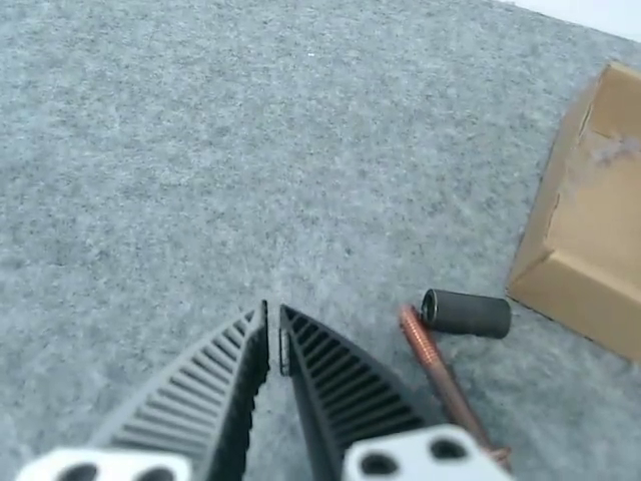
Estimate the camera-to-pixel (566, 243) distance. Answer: The range from the camera to pixel (566, 243) is 23.1 centimetres.
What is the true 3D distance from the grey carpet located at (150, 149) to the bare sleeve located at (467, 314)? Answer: The segment joining the grey carpet located at (150, 149) and the bare sleeve located at (467, 314) has a length of 17.5 centimetres.
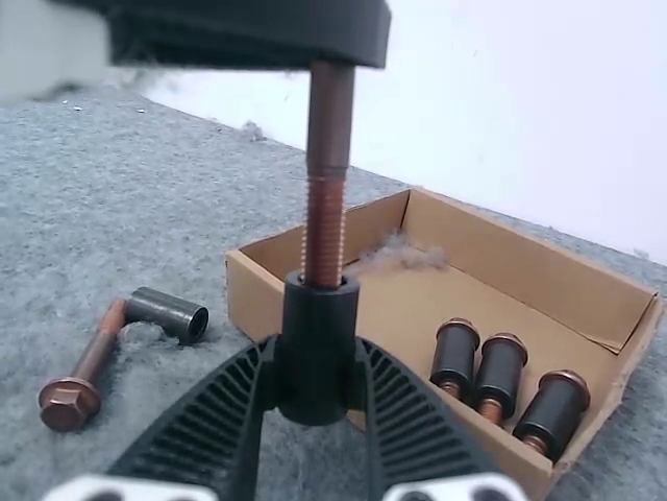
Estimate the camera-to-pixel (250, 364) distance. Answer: The range from the camera to pixel (250, 364) is 11.0 centimetres.
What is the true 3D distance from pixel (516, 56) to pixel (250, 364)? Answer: The segment joining pixel (516, 56) and pixel (250, 364) has a length of 39.7 centimetres.
